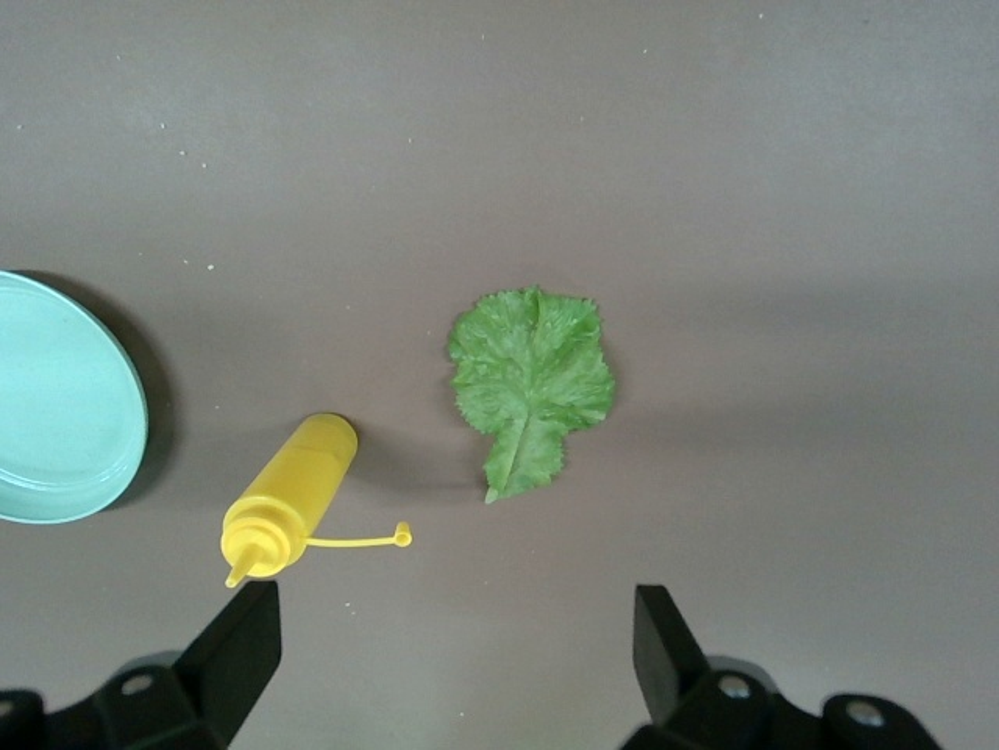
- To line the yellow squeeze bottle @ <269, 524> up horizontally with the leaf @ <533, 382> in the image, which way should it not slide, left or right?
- left
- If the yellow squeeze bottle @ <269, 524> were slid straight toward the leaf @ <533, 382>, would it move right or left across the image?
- right
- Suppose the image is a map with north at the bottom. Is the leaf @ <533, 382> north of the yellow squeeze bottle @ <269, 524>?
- no
